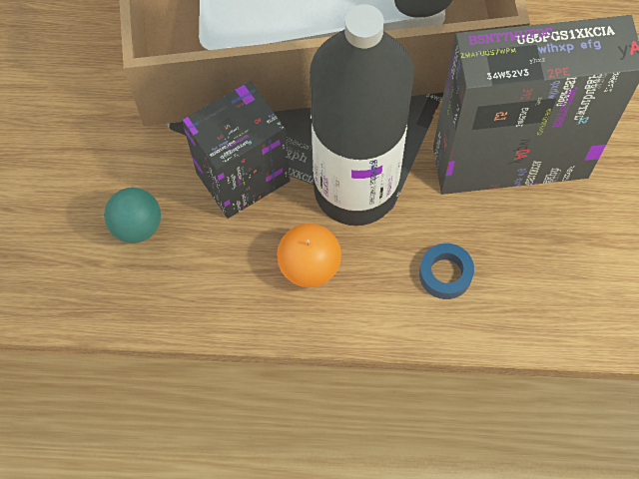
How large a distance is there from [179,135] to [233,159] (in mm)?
164

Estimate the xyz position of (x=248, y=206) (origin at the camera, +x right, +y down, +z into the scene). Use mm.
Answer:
(-74, -35, 1110)

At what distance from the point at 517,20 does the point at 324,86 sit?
0.27 meters

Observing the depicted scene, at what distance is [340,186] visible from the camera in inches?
40.13

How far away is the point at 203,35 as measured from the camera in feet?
3.71

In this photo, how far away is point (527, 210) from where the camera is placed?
3.636ft

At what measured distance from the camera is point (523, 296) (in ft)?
3.52

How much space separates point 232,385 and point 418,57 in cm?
75.7

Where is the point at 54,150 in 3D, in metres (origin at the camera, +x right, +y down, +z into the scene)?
(-0.282, -0.095, 1.139)

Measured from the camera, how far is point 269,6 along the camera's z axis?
1.17 meters

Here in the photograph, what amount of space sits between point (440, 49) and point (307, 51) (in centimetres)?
13.7

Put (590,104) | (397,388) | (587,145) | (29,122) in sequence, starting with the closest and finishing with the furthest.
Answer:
(590,104) → (587,145) → (29,122) → (397,388)

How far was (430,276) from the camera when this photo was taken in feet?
3.48

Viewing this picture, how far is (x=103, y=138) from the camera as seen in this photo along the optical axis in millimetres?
1144

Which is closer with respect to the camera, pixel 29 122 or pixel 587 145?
pixel 587 145

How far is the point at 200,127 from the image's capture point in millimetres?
1012

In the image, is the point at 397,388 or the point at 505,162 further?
the point at 397,388

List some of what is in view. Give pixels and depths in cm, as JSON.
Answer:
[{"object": "box", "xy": [238, 149], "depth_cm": 100.4}]
